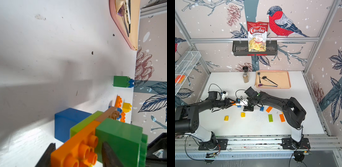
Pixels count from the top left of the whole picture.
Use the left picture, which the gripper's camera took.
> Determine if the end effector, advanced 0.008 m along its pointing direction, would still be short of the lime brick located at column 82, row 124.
yep
